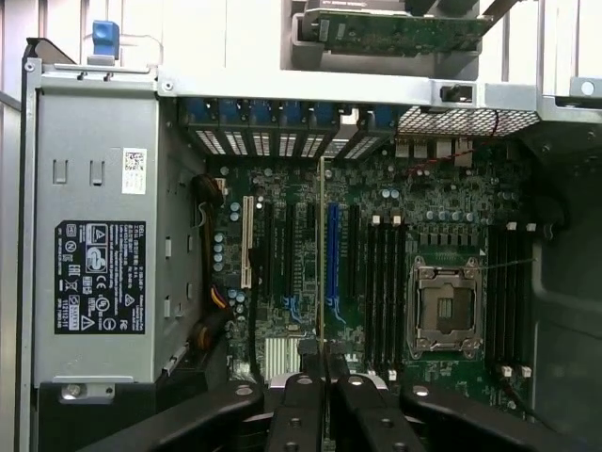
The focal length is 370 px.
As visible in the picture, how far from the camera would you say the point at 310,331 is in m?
0.36

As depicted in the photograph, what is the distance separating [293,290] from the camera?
35.9 centimetres

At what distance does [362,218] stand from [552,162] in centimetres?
17.0

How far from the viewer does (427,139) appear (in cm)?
34.4

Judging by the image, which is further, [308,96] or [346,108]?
[346,108]

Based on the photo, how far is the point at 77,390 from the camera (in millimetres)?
206

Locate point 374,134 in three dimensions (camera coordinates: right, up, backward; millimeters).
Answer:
(53, 68, -261)

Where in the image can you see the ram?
(323, 253)

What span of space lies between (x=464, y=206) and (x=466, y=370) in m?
0.17

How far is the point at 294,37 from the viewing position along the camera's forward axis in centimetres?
33.6

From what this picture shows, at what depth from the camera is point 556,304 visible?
1.135 ft

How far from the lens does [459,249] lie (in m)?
0.37

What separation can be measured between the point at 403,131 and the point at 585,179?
16.0 cm

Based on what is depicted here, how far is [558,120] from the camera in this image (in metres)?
0.24

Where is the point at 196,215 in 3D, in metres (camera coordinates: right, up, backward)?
(-0.088, 0.013, -0.315)

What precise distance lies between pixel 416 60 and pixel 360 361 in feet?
1.01

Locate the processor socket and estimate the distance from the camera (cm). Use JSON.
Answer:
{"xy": [443, 308], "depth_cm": 36.6}

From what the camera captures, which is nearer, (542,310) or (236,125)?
(236,125)

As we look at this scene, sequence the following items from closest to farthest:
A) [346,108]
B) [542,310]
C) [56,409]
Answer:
1. [56,409]
2. [346,108]
3. [542,310]
